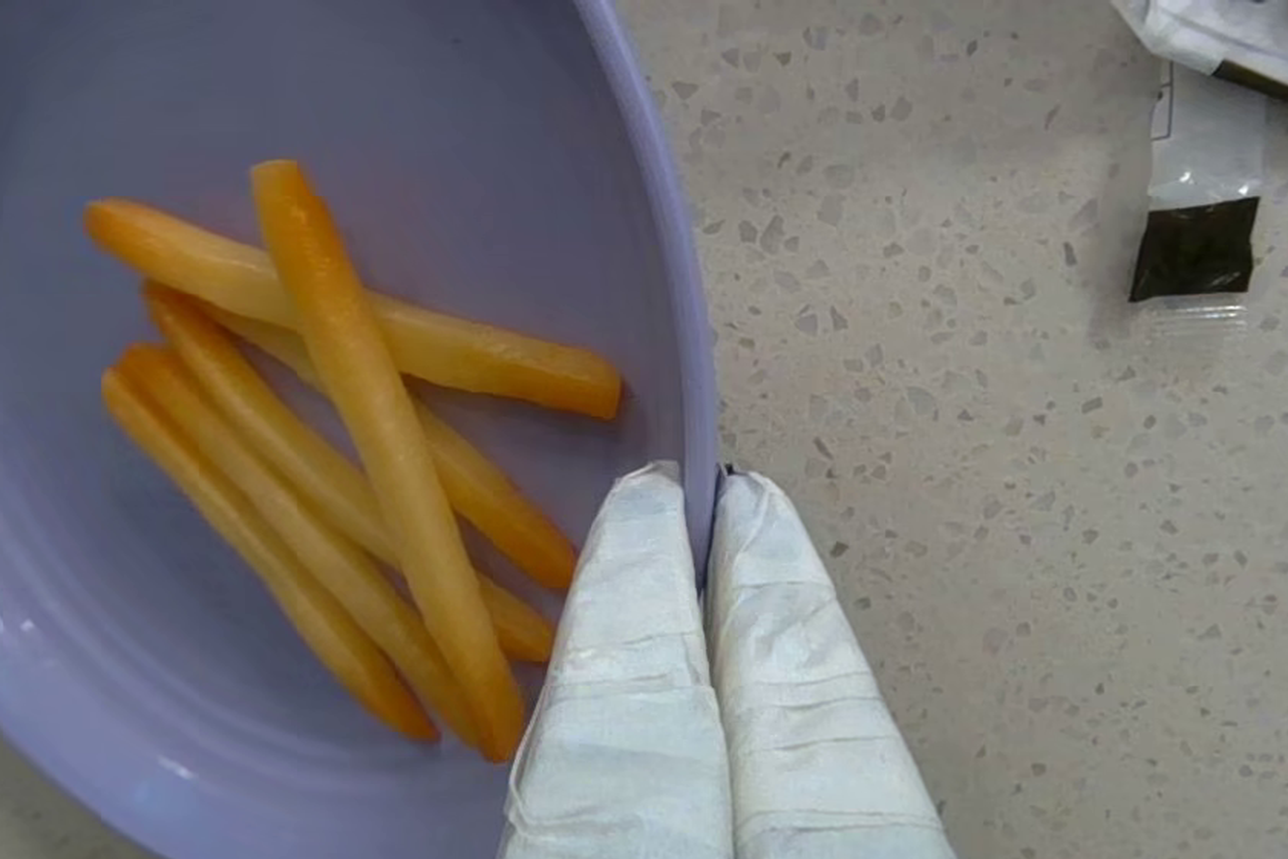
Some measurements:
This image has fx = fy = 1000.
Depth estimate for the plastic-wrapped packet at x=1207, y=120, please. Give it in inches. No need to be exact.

6 inches.

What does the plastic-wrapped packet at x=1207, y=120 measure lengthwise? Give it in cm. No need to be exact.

4 centimetres.

